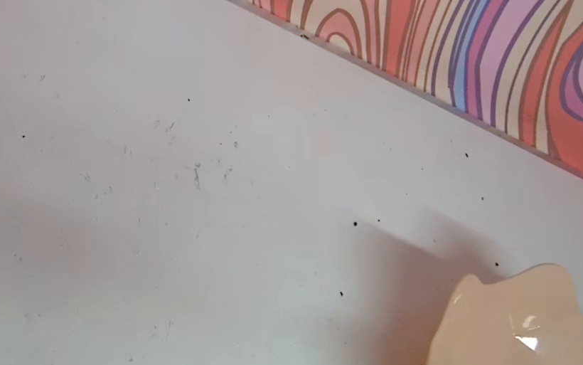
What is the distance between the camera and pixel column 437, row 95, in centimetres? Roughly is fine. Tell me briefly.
Relative to the camera, pixel column 437, row 95 sits at a depth of 63 cm.
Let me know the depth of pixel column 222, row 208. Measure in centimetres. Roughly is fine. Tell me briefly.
In camera coordinates, pixel column 222, row 208 has a depth of 36 cm.
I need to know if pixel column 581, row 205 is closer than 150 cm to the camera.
Yep
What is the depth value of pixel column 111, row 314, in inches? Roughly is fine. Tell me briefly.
Looking through the camera, pixel column 111, row 314 is about 11 in away.
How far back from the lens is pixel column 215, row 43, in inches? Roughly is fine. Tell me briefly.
From the lens, pixel column 215, row 43 is about 17 in away.
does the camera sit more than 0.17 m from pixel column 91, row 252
Yep
